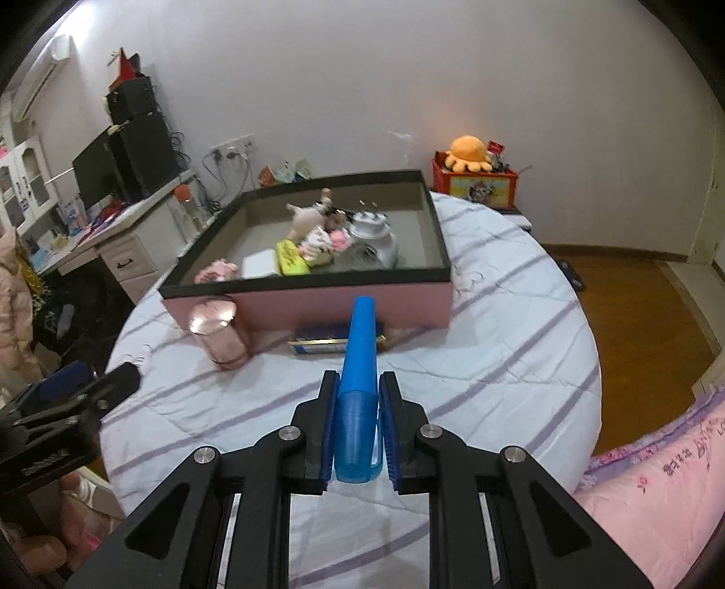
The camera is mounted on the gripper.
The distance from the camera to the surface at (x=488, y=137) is 96.8 centimeters.
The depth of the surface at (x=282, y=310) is 23.2 centimeters.
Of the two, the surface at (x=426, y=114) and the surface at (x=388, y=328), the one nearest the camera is the surface at (x=388, y=328).
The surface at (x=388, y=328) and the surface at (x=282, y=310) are 9.0 centimeters apart.
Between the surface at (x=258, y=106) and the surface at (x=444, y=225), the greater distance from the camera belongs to the surface at (x=258, y=106).
